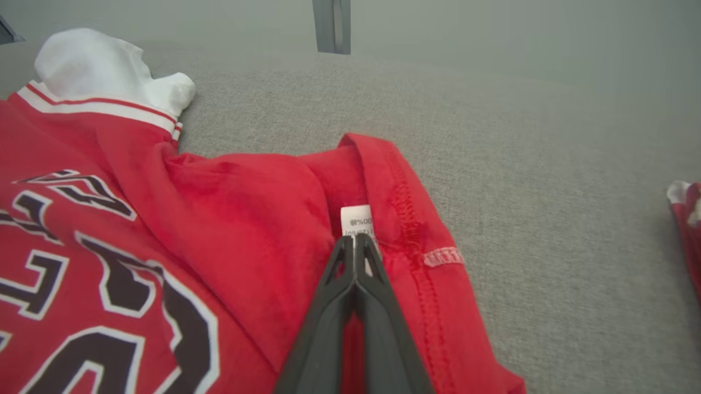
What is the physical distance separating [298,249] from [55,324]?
0.10 m

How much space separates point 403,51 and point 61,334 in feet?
2.01

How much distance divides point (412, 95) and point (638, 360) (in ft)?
0.71

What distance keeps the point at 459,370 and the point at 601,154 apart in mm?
202

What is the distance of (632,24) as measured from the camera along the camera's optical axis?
383 mm

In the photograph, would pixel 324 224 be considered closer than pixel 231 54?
Yes

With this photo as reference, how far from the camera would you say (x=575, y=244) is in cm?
13.5

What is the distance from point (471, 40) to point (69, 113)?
56.7cm

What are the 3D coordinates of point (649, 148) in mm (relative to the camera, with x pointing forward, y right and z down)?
(193, 228, -54)

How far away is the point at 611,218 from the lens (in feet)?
0.48

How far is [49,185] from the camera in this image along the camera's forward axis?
102 mm

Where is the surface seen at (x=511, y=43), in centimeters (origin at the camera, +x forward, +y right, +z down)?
(46.2, 28.4, -31.0)

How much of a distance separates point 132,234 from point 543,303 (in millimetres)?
171

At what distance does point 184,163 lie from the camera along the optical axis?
0.12 m

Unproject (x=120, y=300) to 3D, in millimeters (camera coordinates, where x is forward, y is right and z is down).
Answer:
(101, -87, 31)

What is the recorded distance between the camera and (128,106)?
16.5cm

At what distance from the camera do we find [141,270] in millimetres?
101

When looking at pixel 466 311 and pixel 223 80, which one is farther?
pixel 223 80

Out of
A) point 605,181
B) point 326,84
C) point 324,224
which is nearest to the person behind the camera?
point 324,224

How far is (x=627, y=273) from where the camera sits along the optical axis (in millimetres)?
126

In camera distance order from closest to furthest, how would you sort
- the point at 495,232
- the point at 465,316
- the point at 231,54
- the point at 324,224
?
the point at 465,316
the point at 324,224
the point at 495,232
the point at 231,54

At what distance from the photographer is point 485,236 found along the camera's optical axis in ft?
0.45

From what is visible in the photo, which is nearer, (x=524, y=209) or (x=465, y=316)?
(x=465, y=316)
